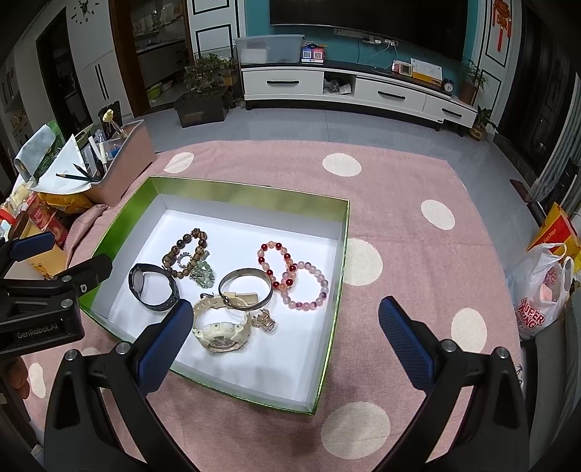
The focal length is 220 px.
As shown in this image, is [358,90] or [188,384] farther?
[358,90]

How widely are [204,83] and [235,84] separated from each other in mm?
266

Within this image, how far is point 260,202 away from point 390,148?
132.9 centimetres

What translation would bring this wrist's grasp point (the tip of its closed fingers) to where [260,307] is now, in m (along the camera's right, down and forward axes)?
(-0.028, 0.035, 0.084)

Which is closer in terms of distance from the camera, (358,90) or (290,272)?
(290,272)

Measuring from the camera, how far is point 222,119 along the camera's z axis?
1481 millimetres

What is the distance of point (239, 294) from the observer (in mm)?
226

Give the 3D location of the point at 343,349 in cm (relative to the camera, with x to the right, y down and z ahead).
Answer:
(5.8, 11.8, 20.6)

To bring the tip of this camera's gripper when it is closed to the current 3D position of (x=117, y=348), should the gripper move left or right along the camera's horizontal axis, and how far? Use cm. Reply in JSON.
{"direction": "left", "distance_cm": 6.5}

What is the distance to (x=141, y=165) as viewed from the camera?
395mm

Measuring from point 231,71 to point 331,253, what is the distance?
5.931 feet

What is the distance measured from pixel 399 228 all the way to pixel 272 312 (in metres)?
0.214

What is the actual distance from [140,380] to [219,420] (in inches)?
6.80

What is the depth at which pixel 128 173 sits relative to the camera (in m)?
0.360

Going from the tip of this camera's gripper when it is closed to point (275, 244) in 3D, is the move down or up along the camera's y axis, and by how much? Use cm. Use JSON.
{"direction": "up", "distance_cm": 2.5}

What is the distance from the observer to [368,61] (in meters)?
1.365

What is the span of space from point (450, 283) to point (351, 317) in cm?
15.6

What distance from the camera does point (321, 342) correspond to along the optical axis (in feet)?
0.672

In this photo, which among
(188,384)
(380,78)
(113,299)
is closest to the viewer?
(188,384)

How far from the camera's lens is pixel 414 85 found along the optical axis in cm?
120.6

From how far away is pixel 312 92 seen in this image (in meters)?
1.424

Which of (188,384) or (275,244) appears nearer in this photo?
(188,384)

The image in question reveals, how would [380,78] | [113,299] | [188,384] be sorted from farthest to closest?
[380,78]
[113,299]
[188,384]

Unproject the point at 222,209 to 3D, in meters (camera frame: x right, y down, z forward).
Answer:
(-0.088, -0.035, 0.290)

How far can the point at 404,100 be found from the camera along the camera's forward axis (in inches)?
52.58

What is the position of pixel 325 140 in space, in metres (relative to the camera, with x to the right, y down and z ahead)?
(0.238, -0.589, 1.286)

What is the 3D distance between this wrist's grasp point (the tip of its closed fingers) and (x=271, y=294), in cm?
9.7
